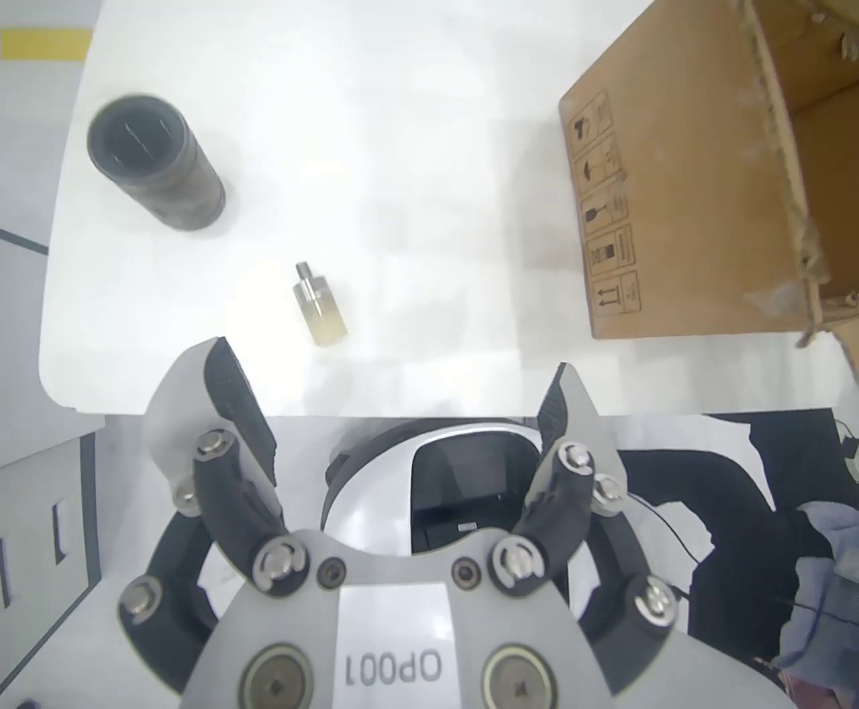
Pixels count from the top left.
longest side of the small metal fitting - 0.062 m
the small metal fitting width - 0.024 m
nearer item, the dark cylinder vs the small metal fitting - The dark cylinder
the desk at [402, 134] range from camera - 0.262 m
